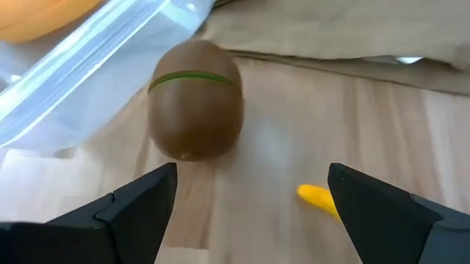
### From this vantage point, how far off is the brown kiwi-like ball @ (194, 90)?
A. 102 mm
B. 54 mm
A. 102 mm

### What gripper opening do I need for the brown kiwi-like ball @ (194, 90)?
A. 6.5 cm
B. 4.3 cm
B. 4.3 cm

